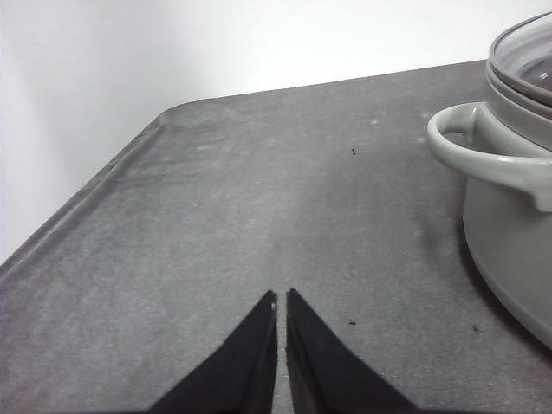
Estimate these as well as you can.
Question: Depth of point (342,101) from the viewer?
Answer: 62.4 cm

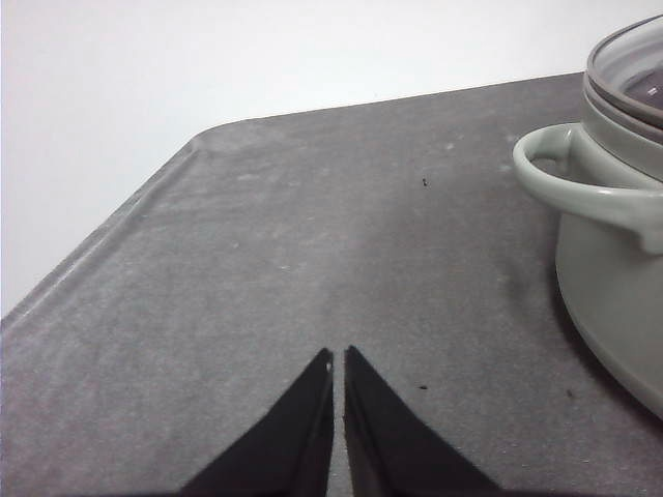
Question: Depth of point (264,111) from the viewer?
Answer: 74.8 cm

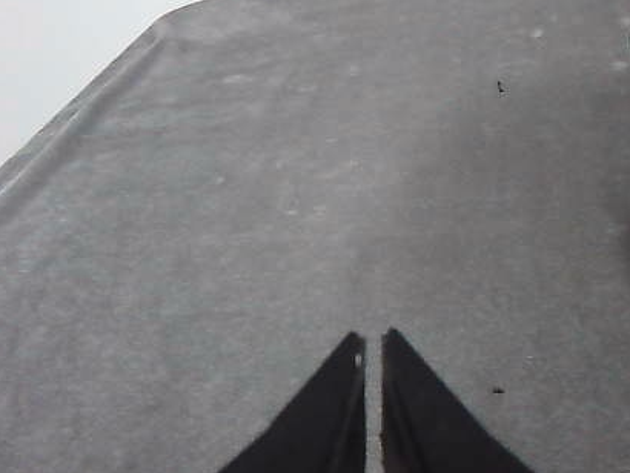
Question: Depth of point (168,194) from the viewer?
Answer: 44.4 cm

